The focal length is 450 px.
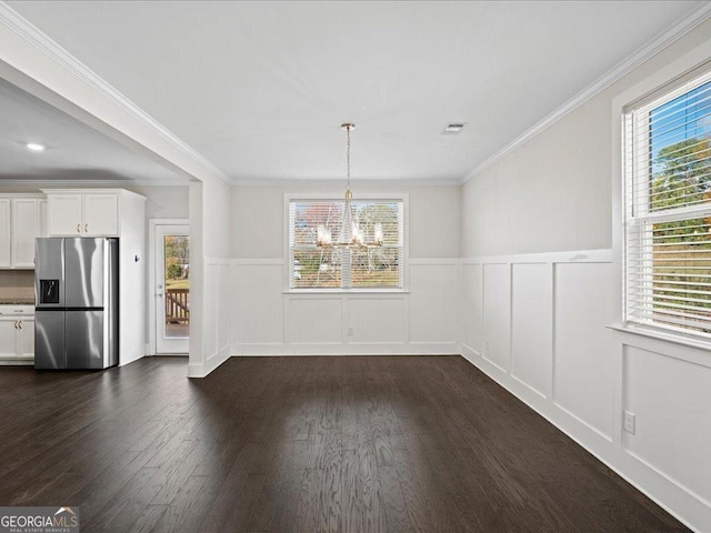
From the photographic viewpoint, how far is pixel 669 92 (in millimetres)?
2564

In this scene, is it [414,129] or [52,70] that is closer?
[52,70]

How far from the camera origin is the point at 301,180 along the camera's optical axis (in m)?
6.69

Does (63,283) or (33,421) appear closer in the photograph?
(33,421)

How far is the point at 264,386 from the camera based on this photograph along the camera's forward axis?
16.7 ft

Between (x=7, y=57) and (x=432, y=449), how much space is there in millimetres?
3521

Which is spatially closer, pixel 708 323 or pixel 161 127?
pixel 708 323

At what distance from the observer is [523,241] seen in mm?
4547

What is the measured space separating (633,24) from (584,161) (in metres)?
1.14

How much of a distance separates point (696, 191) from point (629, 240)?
0.52 meters

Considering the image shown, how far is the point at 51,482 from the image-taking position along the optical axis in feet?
9.36

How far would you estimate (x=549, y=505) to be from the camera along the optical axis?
8.44 feet

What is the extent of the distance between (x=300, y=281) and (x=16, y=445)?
13.3ft

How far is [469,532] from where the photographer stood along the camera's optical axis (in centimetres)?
232

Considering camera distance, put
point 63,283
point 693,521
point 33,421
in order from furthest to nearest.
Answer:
1. point 63,283
2. point 33,421
3. point 693,521

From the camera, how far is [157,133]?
4.15 m

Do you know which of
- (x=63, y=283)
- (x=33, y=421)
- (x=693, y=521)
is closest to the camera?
(x=693, y=521)

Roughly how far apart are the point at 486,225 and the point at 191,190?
366cm

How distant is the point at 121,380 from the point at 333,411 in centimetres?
286

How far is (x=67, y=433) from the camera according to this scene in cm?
369

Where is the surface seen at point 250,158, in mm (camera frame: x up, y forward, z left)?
(1279, 5367, 1239)

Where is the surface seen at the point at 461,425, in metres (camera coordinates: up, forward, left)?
(-1.35, 3.85, -0.90)

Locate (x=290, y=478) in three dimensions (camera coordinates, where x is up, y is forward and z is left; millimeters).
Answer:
(-1355, 2910, 416)
